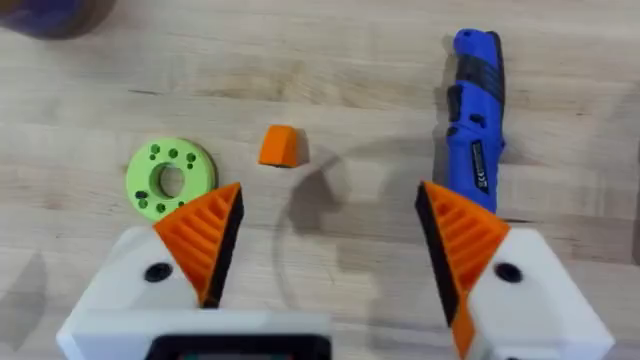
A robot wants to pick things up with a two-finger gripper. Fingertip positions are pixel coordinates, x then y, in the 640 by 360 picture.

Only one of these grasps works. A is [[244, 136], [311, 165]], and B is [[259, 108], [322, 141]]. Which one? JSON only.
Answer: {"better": "A", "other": "slips"}

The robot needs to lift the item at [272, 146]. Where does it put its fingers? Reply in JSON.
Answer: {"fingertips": [[255, 144], [302, 144]]}

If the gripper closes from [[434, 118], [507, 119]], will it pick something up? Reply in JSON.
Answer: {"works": true}

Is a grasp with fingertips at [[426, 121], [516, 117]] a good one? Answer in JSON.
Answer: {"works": true}

